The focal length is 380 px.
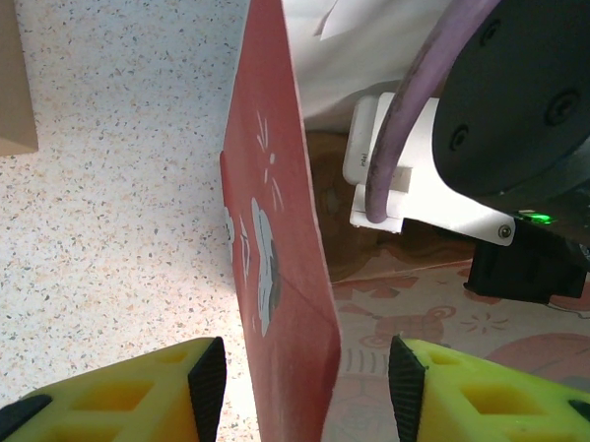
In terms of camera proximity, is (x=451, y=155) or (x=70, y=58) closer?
(x=451, y=155)

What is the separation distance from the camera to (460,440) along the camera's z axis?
54 mm

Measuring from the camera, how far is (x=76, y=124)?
290mm

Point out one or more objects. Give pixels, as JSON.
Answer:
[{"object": "paper bag", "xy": [278, 227]}]

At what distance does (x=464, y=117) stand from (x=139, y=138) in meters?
0.267

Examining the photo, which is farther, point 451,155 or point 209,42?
point 209,42

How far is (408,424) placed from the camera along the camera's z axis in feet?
0.260

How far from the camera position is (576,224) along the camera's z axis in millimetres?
72

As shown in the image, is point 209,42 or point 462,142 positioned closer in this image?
point 462,142

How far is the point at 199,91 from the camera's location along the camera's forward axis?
0.305 metres

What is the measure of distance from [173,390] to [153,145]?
26.5cm

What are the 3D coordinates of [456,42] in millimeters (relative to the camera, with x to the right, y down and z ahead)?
(33, -37, 77)

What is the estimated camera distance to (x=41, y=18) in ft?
0.935

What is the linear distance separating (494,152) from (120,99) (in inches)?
11.48

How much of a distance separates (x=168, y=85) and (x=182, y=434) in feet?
0.942

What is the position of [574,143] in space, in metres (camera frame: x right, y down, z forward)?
(0.044, -0.012, 0.058)

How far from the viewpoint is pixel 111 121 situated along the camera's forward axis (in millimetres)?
294

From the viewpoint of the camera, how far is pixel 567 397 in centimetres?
6.2
